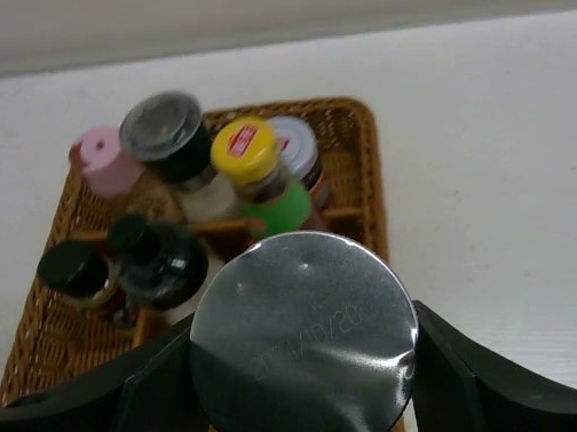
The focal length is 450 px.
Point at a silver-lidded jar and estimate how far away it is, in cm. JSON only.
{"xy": [305, 327], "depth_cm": 11.0}
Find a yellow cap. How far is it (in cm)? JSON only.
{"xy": [246, 156], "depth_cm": 21.4}
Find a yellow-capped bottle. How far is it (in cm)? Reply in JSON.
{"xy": [276, 205], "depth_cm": 24.2}
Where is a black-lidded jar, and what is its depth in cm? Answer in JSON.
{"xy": [72, 268], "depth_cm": 30.5}
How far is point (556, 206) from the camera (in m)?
0.39
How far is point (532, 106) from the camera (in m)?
0.45
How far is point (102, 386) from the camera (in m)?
0.08
